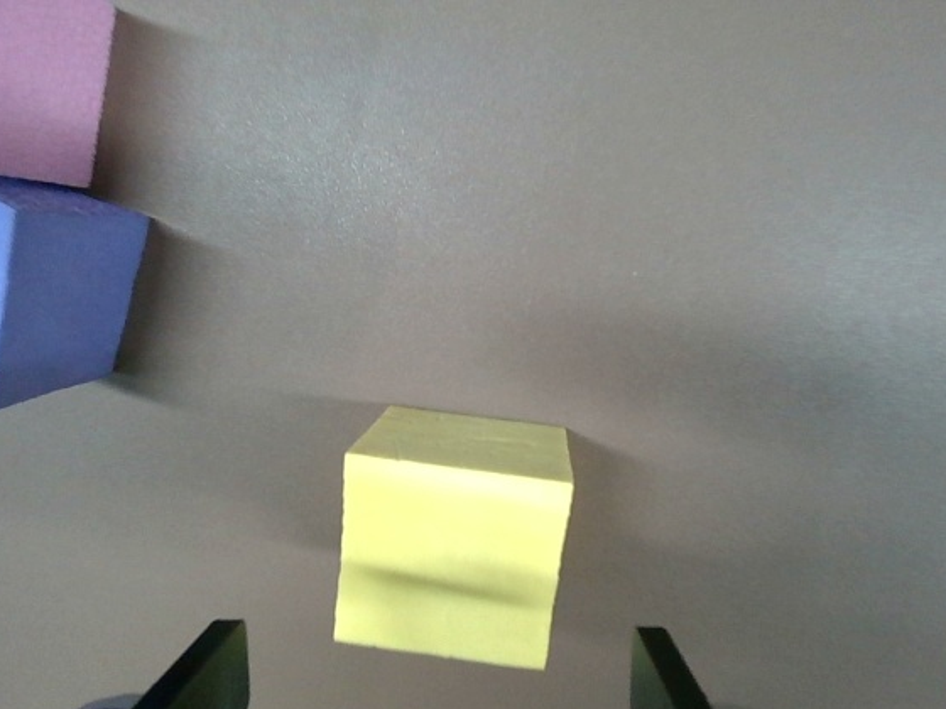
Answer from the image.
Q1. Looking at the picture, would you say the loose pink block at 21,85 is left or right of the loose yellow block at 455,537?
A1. left

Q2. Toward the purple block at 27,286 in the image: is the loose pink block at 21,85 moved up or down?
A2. down

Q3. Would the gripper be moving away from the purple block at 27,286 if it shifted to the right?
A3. yes

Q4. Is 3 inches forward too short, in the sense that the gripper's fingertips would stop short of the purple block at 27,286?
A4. no

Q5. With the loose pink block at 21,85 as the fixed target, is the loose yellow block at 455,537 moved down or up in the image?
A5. up

